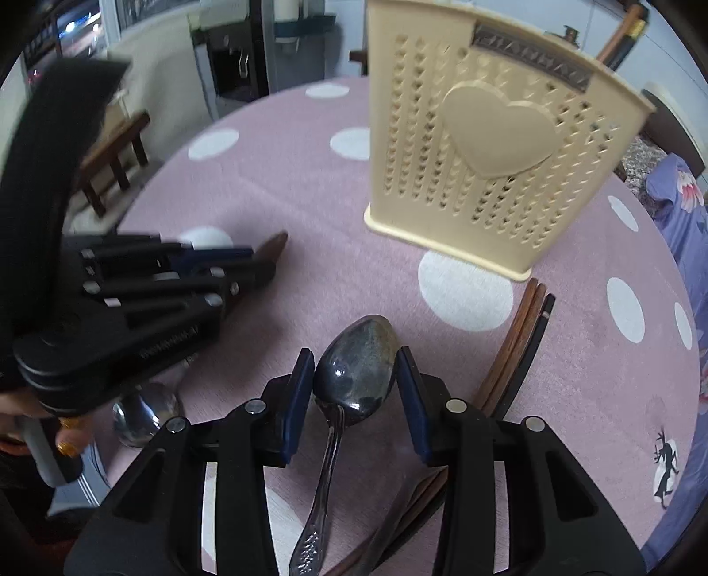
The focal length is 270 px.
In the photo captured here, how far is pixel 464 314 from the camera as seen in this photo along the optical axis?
0.161 m

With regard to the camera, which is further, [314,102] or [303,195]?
[314,102]

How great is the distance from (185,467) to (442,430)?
0.076 meters

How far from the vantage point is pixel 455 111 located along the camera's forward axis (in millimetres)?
100

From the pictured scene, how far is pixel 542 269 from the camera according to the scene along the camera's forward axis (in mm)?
180

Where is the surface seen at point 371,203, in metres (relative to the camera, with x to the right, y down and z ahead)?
(0.011, -0.057, 0.182)

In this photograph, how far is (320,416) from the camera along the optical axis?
130 millimetres

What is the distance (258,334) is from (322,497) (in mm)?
98

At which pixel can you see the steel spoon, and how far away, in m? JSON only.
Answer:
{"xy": [354, 368], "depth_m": 0.113}

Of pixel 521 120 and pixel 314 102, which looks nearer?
pixel 521 120

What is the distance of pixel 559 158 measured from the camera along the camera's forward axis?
0.092 metres

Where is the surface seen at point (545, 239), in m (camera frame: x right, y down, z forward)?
(0.117, -0.029, 0.136)

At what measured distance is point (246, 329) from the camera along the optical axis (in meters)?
0.153

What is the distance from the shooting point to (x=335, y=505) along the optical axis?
104 mm

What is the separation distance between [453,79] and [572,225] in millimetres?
222

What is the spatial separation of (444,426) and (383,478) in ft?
0.226

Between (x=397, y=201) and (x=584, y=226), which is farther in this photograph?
(x=584, y=226)

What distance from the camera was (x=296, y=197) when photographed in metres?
0.212
